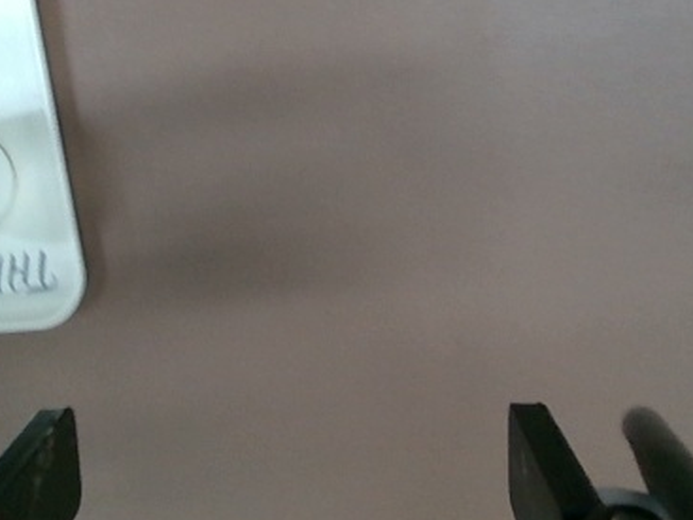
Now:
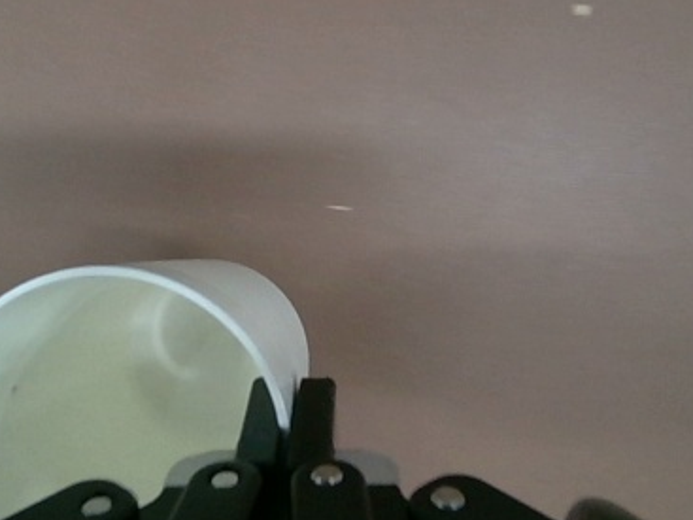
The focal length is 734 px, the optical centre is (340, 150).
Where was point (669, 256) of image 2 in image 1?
out of view
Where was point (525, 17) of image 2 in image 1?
out of view
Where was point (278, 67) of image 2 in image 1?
out of view
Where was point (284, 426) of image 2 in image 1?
on the gripper
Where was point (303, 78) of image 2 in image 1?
out of view
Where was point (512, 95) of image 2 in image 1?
out of view
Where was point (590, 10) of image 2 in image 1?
out of view
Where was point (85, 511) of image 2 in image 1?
on the gripper
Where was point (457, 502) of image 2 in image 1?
on the gripper
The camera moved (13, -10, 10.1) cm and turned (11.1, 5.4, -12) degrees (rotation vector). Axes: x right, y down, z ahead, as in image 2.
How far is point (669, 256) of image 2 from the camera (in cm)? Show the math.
Match in image 1: out of view, so can't triangulate
Estimated depth ≈ 29.2 cm
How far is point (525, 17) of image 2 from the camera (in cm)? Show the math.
Match in image 1: out of view, so can't triangulate
Estimated depth ≈ 29.6 cm
